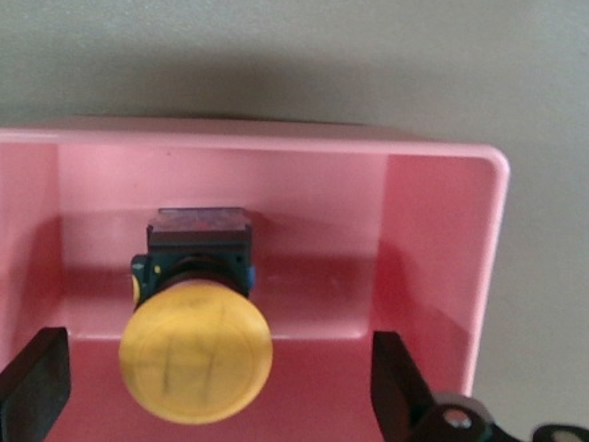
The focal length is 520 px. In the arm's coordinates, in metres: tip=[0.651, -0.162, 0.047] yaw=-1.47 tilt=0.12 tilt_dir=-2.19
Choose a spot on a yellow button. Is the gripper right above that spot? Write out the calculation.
Yellow button: at (195, 346)
Where the gripper would land: (225, 344)
Offset right in the picture ~ -0.008 m
Offset up in the picture ~ 0.022 m
Picture right, in the arm's axes = (cos(yaw), sin(yaw)) = (cos(-1.47), sin(-1.47)) = (0.101, -0.995)
Picture up, in the arm's axes = (-sin(yaw), cos(yaw)) = (0.995, 0.101)
Move = offset right * picture right + offset up * picture up = -0.008 * (0.101, -0.995) + 0.022 * (0.995, 0.101) = (0.021, 0.010) m
New position = tip + move = (0.651, -0.162) + (0.021, 0.010) = (0.672, -0.152) m
Length of the move = sqrt(0.021**2 + 0.010**2) = 0.023 m
Lined up (within 0.02 m)? 0.023 >= 0.02, so no
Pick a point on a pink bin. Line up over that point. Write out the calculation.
Pink bin: at (376, 224)
Where the gripper would land: (225, 344)
Offset right in the picture ~ 0.064 m
Offset up in the picture ~ 0.022 m
Picture right, in the arm's axes = (cos(yaw), sin(yaw)) = (cos(-1.47), sin(-1.47)) = (0.101, -0.995)
Picture up, in the arm's axes = (-sin(yaw), cos(yaw)) = (0.995, 0.101)
Move = offset right * picture right + offset up * picture up = 0.064 * (0.101, -0.995) + 0.022 * (0.995, 0.101) = (0.028, -0.061) m
New position = tip + move = (0.651, -0.162) + (0.028, -0.061) = (0.679, -0.223) m
Length of the move = sqrt(0.028**2 + (-0.061)**2) = 0.067 m
Lined up before moving (within 0.02 m)? 0.067 >= 0.02, so no
